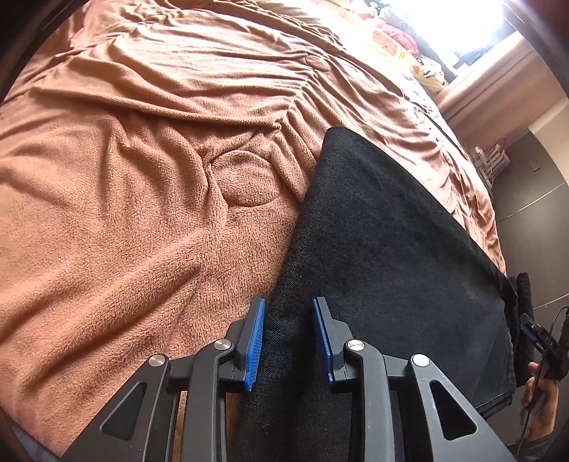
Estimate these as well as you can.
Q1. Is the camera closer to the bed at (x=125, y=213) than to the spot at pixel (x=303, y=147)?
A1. yes

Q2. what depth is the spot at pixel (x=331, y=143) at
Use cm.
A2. 17.8

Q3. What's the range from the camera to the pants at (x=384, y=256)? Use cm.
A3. 16.1

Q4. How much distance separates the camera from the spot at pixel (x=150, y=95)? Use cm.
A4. 13.7

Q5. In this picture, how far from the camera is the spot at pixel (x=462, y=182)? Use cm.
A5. 41.1

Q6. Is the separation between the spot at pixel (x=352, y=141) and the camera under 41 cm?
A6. yes

